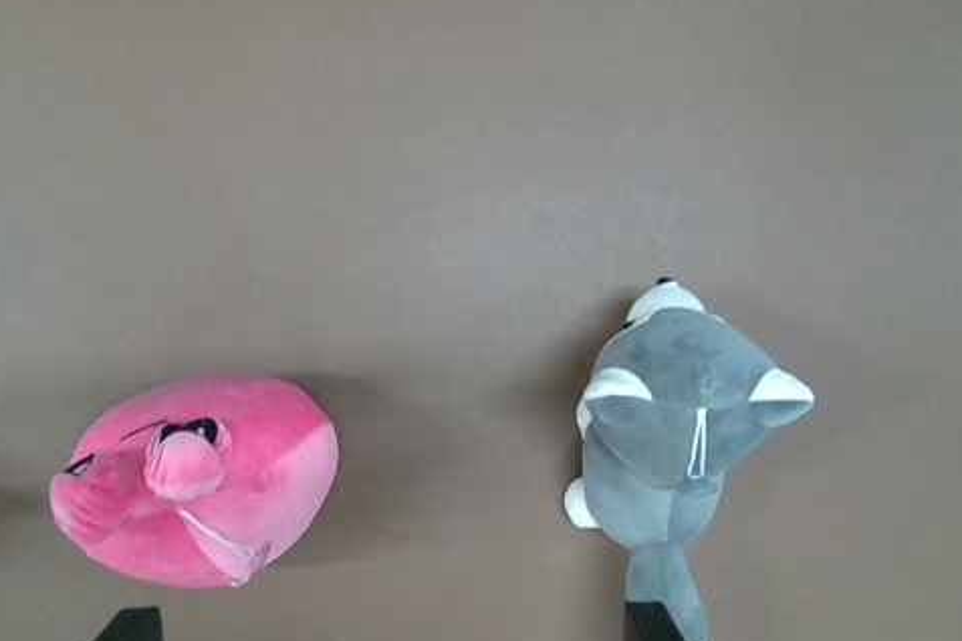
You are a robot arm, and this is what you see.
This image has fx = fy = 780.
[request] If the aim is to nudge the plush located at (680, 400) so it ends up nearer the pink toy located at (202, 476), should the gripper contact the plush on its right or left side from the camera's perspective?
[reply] right
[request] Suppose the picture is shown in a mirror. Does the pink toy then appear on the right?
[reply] yes
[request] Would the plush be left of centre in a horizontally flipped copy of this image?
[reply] yes
